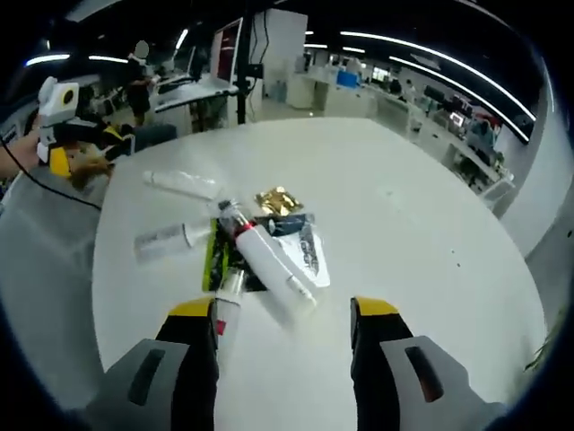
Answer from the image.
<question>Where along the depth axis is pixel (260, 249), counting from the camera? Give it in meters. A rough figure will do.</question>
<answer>Around 0.21 meters.</answer>
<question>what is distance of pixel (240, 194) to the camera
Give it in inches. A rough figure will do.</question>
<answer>Estimated at 13 inches.</answer>
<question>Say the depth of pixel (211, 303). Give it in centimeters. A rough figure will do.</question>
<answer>Around 9 centimeters.</answer>
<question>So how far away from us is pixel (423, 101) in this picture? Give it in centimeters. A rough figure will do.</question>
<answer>I'd say 306 centimeters.</answer>
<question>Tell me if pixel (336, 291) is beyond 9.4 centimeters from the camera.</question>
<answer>yes</answer>
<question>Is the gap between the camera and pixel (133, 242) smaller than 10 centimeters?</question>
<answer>no</answer>
